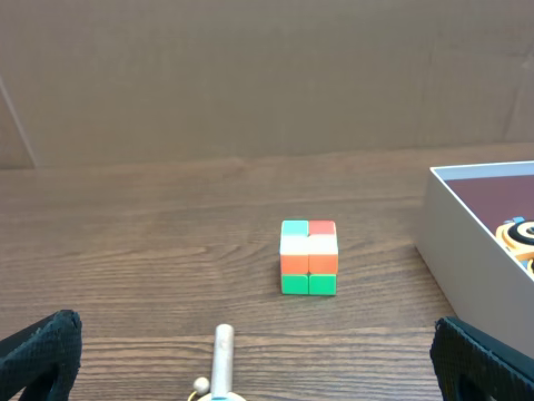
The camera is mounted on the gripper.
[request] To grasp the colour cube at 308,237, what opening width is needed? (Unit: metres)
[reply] It's about 0.048 metres across.
